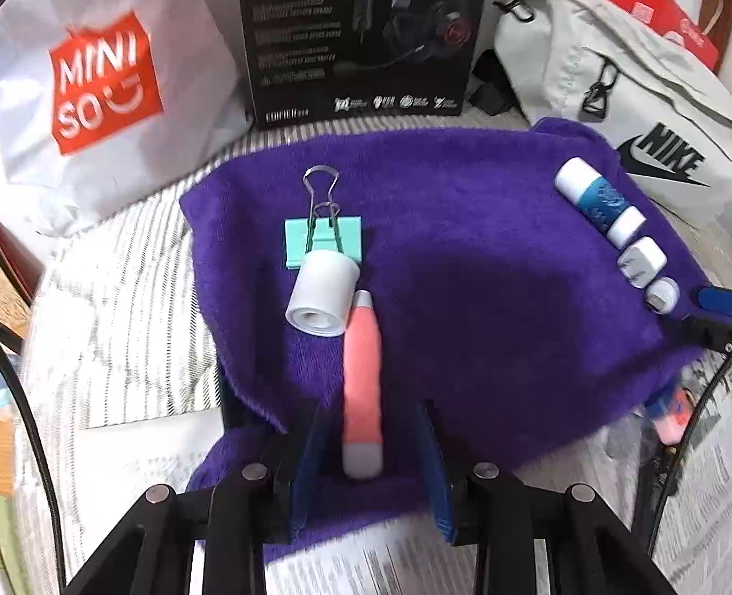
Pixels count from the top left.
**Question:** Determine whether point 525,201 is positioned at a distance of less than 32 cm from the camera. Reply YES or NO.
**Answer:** YES

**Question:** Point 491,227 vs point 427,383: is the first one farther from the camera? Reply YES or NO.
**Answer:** YES

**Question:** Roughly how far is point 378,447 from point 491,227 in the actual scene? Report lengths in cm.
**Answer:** 16

